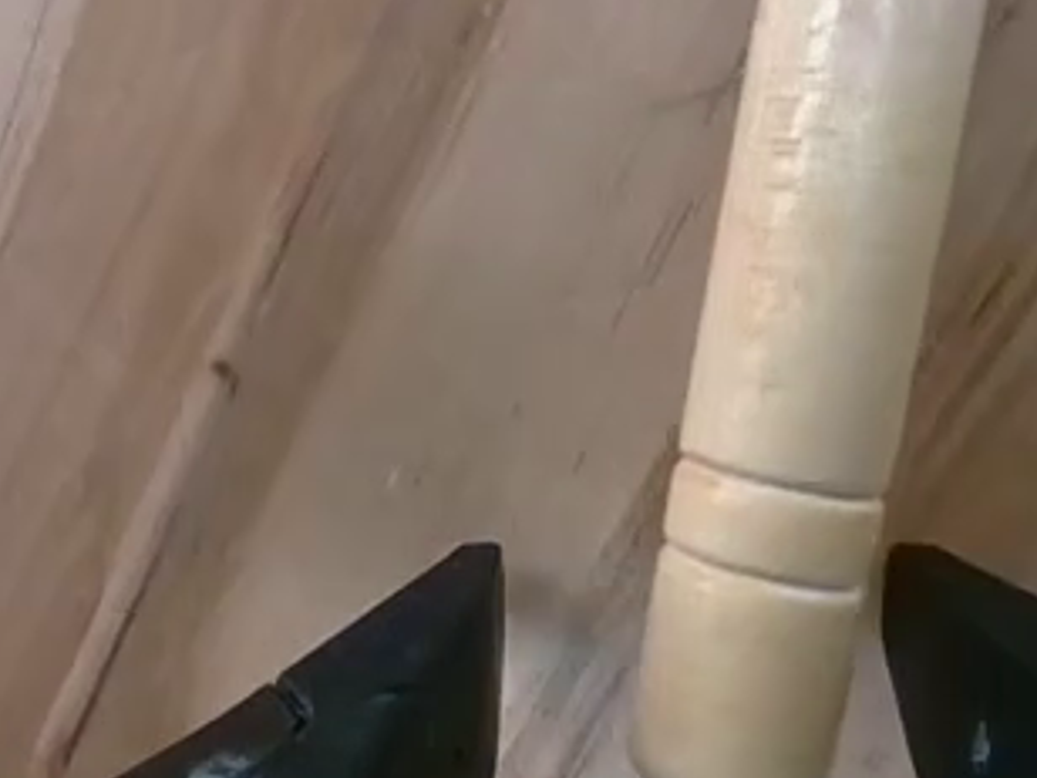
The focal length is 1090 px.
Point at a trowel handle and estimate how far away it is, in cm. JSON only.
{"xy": [819, 311], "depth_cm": 8.3}
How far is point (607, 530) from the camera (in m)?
0.113
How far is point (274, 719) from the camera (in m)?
0.069
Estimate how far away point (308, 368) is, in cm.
11.0
